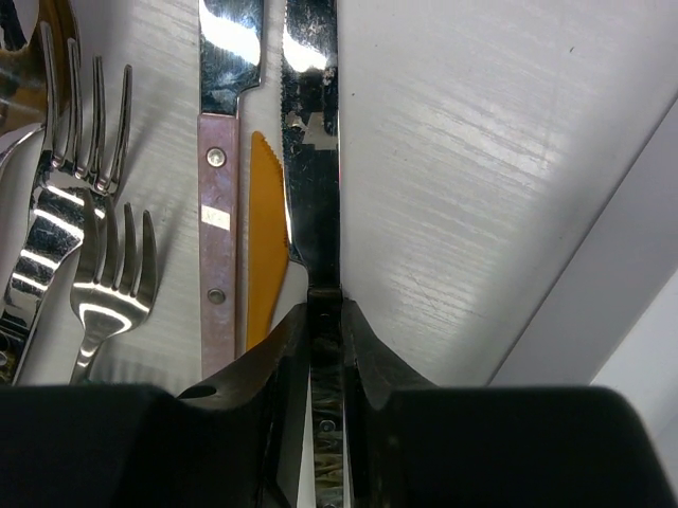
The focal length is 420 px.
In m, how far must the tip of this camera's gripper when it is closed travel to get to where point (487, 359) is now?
0.066

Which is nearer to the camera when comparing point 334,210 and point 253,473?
point 253,473

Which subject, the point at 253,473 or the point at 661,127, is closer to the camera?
the point at 253,473

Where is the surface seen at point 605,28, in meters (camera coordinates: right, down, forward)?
(0.077, -0.066, 0.120)

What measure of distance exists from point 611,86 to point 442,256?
2.86 inches

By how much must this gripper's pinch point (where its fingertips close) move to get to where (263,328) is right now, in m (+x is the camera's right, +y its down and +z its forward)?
(-0.023, 0.006, 0.000)

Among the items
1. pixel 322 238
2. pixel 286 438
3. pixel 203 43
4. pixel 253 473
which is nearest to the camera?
pixel 253 473

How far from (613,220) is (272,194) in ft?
0.364

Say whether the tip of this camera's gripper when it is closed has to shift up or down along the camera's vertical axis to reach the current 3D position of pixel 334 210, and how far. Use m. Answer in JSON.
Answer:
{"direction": "up", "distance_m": 0.034}

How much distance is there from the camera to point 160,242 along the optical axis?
138mm

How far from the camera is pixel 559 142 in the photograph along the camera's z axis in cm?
13.1

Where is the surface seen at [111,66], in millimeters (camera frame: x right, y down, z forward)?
(-65, -55, 118)

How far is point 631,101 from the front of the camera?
0.127 metres

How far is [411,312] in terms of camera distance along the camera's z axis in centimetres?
15.2

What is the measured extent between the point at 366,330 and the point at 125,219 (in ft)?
0.275

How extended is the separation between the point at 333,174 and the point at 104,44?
7.4 cm

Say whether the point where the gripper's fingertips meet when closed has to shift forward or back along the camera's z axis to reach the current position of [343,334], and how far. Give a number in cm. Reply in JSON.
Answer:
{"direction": "back", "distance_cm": 4.0}

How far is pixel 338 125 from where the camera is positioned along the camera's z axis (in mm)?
126

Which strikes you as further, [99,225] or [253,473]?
[99,225]

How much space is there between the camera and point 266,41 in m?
0.118

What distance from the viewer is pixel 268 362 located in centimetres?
9.0

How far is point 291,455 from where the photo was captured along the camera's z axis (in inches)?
3.61

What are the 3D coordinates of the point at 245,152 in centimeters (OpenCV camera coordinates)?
(-2.9, -3.2, 12.8)

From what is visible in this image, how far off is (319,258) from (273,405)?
0.248ft

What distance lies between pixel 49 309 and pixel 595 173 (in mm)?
190

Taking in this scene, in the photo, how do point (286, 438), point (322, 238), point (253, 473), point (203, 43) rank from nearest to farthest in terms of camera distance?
point (253, 473) < point (286, 438) < point (203, 43) < point (322, 238)

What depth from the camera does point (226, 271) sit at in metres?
0.142
